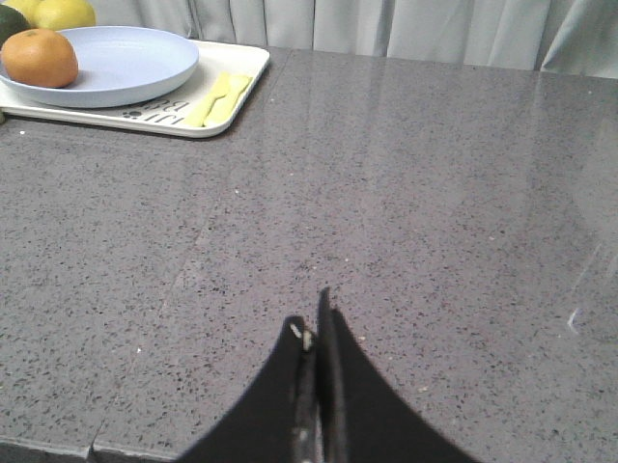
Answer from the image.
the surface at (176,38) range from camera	63.0 centimeters
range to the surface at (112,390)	25.5 centimeters
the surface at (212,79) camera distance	60.5 centimeters
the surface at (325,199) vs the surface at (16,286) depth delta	9.9 centimeters
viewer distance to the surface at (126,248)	34.4 centimeters
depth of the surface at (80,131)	47.7 centimeters
